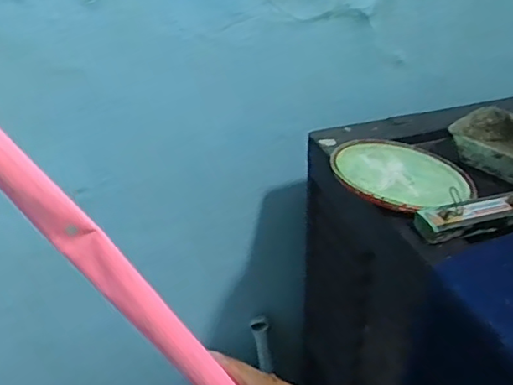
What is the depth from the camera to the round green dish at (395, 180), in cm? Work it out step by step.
Edge pixels: (329, 156), (476, 198)
Physical size parallel to the image plane ≈ 18.6 cm
Size in pixels = sqrt((476 - 329)^2 + (198 - 156)^2) = 153 px
Focal length ≈ 580 px
Depth = focal length * physical size / size in pixels = 580 * 18.6 / 153 = 70.5 cm
